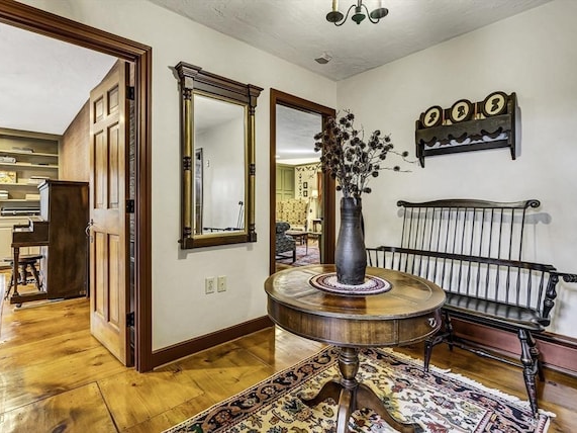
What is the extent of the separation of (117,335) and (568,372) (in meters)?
3.11

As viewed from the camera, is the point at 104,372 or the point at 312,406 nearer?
the point at 312,406

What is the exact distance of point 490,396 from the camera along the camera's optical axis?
5.98 feet

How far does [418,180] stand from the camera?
2.91m

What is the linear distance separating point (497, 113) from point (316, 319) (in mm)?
2216

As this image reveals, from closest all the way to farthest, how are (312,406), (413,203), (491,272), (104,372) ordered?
(312,406) → (104,372) → (491,272) → (413,203)

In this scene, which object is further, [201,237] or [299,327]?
[201,237]

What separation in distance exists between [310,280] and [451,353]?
1.58 meters

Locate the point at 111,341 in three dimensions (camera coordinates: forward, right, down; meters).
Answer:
(2.34, -1.37, 0.96)

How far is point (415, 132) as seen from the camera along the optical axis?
2.88 m

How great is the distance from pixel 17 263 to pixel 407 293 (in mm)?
4343

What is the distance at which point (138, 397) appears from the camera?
5.86ft

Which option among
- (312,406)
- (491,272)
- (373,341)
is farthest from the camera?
(491,272)

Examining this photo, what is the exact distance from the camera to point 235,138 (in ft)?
8.70

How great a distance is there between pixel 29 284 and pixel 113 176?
317 centimetres

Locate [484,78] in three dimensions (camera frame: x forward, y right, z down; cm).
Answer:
(248, 155, -109)

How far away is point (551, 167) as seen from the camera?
2193 millimetres

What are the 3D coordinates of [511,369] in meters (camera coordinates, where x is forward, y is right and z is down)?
(2.15, 1.53, 1.05)

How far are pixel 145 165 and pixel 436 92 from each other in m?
2.51

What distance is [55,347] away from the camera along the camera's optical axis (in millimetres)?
2434

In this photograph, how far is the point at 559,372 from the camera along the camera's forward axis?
210 cm

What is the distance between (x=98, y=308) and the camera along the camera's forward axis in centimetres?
260

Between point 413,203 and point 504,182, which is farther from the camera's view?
point 413,203
